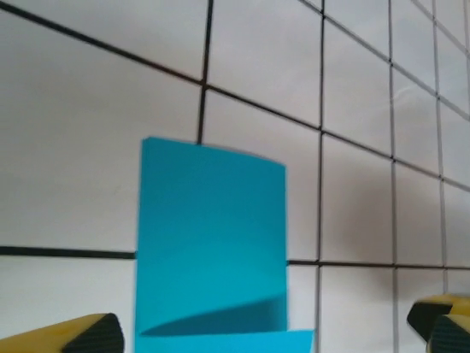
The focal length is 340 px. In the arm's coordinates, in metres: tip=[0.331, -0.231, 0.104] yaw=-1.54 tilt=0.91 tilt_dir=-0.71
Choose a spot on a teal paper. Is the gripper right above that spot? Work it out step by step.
Teal paper: pixel (215, 348)
Where the gripper would land: (148, 300)
Offset right in the picture ≈ 0.038 m
Offset up in the picture ≈ -0.029 m
Picture right, in the arm's axes = (cos(yaw), sin(yaw)) = (cos(-1.54), sin(-1.54)) = (0.031, -1.000)
Picture up, in the arm's axes = (-sin(yaw), cos(yaw)) = (1.000, 0.031)
Move = offset right × picture right + offset up × picture up = 0.038 × (0.031, -1.000) + (-0.029) × (1.000, 0.031) = (-0.028, -0.039) m
Target = tip + move = (0.331, -0.231) + (-0.028, -0.039) = (0.303, -0.270) m
Distance to move = √((-0.028)² + (-0.039)²) = 0.048 m
Lined up (within 0.02 m)? 0.048 ≥ 0.02, so no
